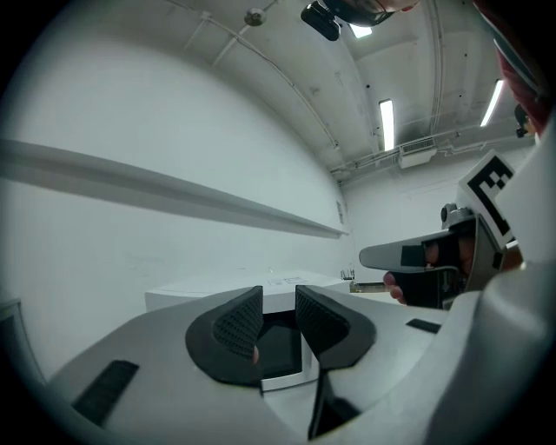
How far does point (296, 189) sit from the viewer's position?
1564 mm

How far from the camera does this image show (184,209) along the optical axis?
71.6cm

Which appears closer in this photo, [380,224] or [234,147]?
[234,147]

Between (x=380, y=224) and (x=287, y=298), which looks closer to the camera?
(x=287, y=298)

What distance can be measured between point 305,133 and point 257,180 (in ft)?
5.846

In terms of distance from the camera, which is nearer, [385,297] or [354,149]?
[385,297]

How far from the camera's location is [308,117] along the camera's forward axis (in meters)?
1.814

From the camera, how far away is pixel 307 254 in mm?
1724

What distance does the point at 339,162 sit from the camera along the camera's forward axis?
9.612 feet

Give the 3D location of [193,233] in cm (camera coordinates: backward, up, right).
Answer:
(-73.3, -7.5, -54.1)

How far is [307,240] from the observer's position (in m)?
1.788

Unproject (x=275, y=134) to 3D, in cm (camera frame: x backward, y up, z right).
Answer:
(-149.8, 111.4, -5.4)

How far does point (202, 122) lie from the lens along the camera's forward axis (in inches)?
29.03

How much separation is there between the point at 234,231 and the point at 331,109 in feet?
8.223

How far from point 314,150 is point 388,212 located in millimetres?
2494

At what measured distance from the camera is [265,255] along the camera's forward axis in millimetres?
1159

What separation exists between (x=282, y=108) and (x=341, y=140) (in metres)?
1.555
